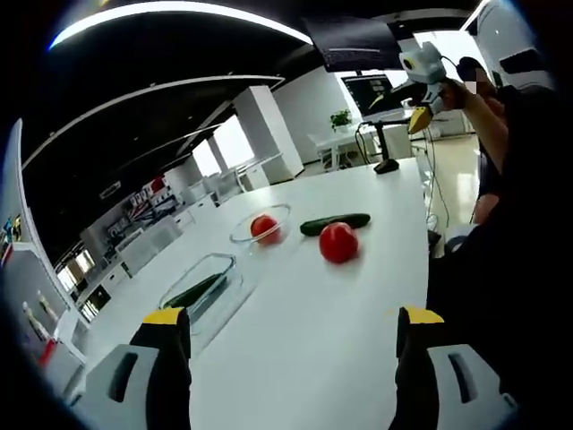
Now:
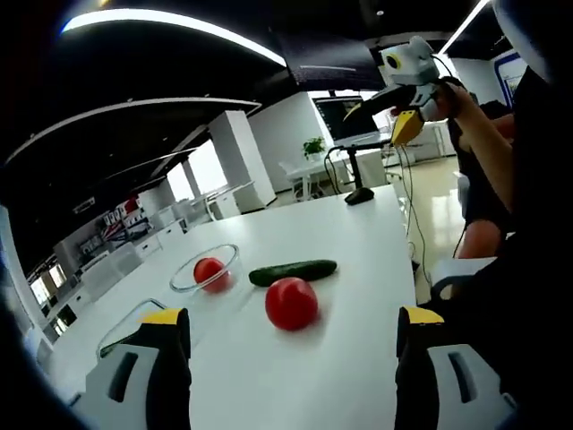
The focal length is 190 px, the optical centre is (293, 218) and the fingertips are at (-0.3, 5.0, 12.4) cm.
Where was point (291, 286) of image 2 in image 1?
[339, 228]
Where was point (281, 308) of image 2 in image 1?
[332, 244]
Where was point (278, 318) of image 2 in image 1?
[330, 253]
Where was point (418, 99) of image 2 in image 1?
[428, 97]
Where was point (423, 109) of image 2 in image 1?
[432, 105]
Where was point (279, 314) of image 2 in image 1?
[331, 250]
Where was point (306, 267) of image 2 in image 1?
[347, 218]
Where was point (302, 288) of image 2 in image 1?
[348, 230]
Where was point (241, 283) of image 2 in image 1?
[291, 236]
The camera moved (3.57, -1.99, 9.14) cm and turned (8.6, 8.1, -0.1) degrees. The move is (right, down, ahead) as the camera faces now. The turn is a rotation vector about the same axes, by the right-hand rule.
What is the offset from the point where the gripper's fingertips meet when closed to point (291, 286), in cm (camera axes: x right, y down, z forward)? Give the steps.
Match in image 1: (339, 228)
Lens distortion: too large to triangulate
Depth: about 21.5 cm
Right of the camera: about -0.2 cm
Down from the camera: about 8.1 cm
From the fingertips = (right, down, depth) - fingertips = (-0.2, 8.1, 21.5) - (-0.3, 5.0, 12.4) = (0.1, 3.1, 9.1) cm
Between the fingers? no
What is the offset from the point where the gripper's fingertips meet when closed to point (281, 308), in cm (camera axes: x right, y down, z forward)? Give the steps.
Match in image 1: (332, 244)
Lens distortion: too large to triangulate
Depth: about 20.0 cm
Right of the camera: about -1.3 cm
Down from the camera: about 10.4 cm
From the fingertips = (right, down, depth) - fingertips = (-1.3, 10.4, 20.0) - (-0.3, 5.0, 12.4) = (-1.0, 5.4, 7.6) cm
Between the fingers? no
